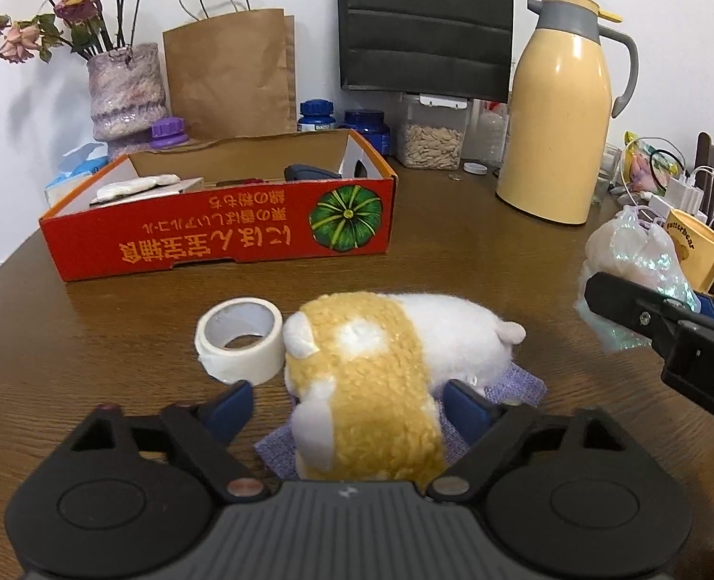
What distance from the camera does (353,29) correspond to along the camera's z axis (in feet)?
1.288

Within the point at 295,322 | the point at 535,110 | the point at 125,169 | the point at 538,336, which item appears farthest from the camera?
the point at 125,169

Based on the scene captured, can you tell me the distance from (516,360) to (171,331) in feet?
0.762

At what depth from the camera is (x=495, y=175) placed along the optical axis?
0.542 meters

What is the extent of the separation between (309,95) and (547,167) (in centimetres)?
40.4

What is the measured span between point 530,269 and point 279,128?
413 millimetres

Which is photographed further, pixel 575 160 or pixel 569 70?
pixel 575 160

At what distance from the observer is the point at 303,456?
0.348ft

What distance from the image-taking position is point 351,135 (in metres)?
0.431

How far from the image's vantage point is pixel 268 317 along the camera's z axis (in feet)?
0.657

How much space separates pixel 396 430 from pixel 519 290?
0.213 metres

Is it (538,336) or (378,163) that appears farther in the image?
(378,163)

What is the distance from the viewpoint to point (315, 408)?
0.108 m

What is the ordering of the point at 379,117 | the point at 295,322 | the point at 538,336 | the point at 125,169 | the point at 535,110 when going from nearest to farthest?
1. the point at 295,322
2. the point at 538,336
3. the point at 535,110
4. the point at 125,169
5. the point at 379,117

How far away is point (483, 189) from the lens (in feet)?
1.569

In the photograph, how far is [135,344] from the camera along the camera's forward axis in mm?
206

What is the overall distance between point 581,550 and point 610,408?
19.3 cm

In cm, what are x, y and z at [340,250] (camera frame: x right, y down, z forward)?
(-1.4, -3.3, 29.7)

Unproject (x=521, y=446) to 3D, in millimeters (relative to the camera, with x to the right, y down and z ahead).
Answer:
(40, 38, 73)

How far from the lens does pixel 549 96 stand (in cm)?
32.2

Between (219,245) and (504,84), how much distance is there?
477mm

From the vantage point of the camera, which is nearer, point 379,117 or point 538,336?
point 538,336

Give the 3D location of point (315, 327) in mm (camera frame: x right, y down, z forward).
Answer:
(-16, 15, 137)
